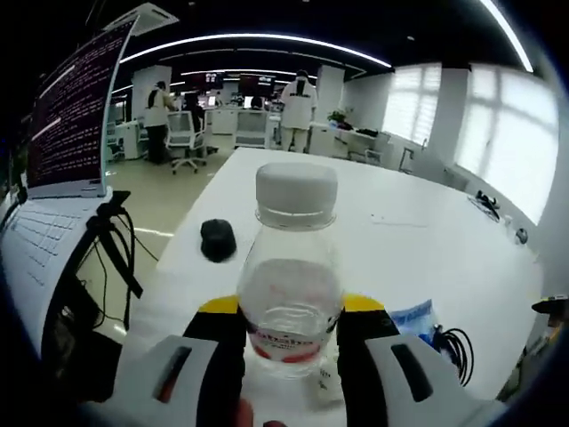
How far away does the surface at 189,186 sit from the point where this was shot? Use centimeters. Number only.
211.2
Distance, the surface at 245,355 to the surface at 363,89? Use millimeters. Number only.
6901
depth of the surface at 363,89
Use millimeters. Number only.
4981
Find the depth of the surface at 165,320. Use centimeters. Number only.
18.0
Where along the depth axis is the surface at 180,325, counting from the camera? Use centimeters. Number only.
18.3
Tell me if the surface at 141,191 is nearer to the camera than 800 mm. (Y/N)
N
